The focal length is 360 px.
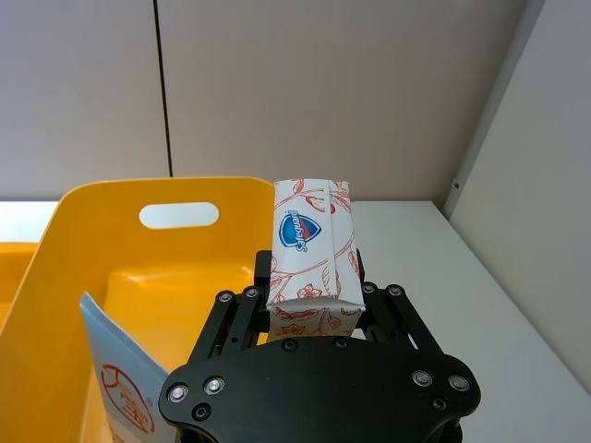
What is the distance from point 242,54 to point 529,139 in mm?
328

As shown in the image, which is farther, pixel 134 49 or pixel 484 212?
pixel 484 212

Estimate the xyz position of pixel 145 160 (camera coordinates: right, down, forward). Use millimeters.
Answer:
(-188, -75, 449)

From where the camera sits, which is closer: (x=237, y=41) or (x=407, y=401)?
(x=407, y=401)

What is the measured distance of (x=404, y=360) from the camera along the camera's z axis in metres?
0.113

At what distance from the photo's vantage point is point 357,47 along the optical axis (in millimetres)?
387

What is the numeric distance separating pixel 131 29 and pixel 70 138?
15.3 centimetres

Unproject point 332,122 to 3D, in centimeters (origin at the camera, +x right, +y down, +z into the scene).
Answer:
(4.3, -12.0, 44.3)

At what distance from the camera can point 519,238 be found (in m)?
0.413

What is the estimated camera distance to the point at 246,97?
0.406 m

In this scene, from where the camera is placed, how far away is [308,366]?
0.112 metres

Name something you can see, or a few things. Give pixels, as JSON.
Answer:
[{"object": "floral cream carton", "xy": [311, 249]}]

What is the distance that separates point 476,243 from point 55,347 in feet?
1.553

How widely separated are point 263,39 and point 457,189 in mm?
343

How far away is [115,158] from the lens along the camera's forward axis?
1.453ft

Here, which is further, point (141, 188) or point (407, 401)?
point (141, 188)

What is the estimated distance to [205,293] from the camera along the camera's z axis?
0.371m

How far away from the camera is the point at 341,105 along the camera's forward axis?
43.0 cm
